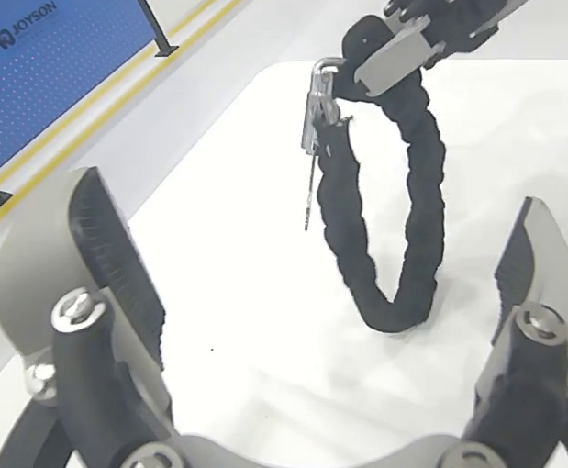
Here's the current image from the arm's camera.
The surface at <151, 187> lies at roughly 204 centimeters from the camera.
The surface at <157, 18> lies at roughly 297 centimeters from the camera.
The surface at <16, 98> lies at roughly 241 centimeters from the camera.
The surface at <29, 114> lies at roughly 249 centimeters from the camera.
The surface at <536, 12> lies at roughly 202 centimeters from the camera.
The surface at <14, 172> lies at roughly 254 centimeters from the camera.
